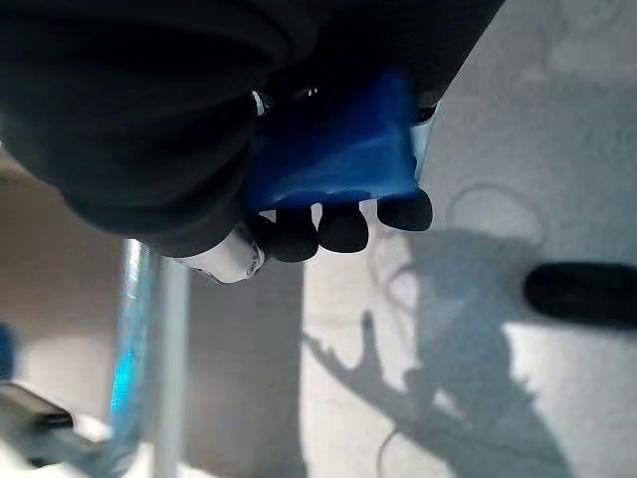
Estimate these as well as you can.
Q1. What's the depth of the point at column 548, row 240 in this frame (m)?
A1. 0.392

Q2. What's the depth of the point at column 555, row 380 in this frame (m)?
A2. 0.392

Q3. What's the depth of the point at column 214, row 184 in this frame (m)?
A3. 0.072

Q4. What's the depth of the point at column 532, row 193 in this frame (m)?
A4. 0.398

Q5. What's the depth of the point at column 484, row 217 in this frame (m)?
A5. 0.425

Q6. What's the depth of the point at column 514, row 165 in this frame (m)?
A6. 0.406

